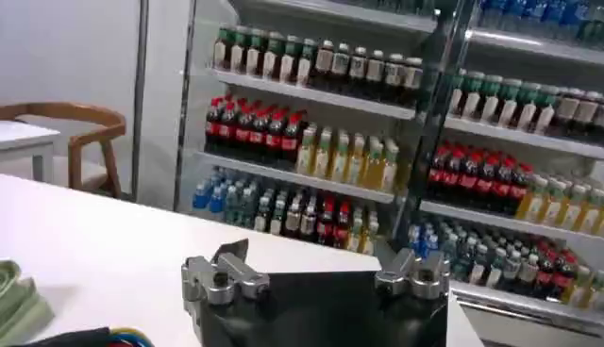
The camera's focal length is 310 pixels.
Which is the more distant of the point at (x=574, y=46) and the point at (x=574, y=164)? Tell me briefly.
The point at (x=574, y=164) is the more distant one.
I want to know how far the point at (x=49, y=76) is from the camera. Tell me briefly.
Somewhere near 2.02m.
Does the point at (x=88, y=267) lie farther from the camera than the point at (x=22, y=185)? Write 1 for yes and 0 for no.
0
Report the depth value at the point at (x=591, y=226). Tell me briefly.
Roughly 1.31m.
How far is the point at (x=572, y=308) from me, looking through this camera? Tell me briefly.
Its depth is about 1.36m.
